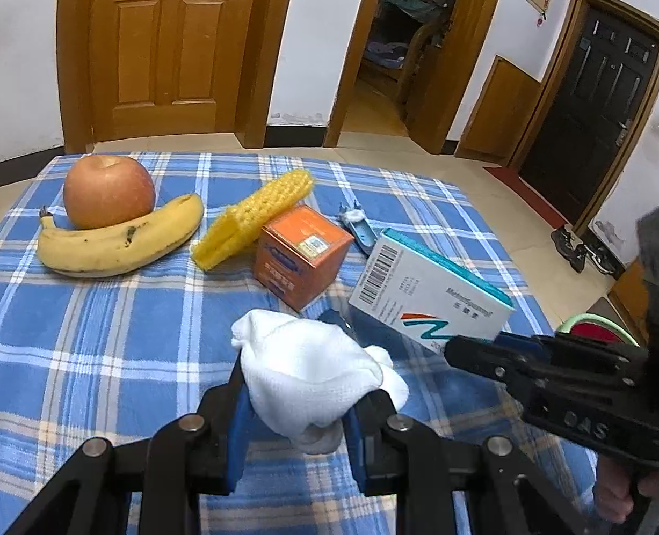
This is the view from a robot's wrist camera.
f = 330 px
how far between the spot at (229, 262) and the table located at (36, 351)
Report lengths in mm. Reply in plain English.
That's roughly 156 mm.
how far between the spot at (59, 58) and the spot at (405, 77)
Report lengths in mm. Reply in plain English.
That's roughly 2970 mm.
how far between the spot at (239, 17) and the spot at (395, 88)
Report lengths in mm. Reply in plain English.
That's roughly 2295 mm.
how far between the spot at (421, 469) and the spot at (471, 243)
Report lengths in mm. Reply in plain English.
That's roughly 322 mm.
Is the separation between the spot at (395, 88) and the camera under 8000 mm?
Yep.
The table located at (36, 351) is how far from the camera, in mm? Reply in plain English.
Roughly 141 mm from the viewpoint.
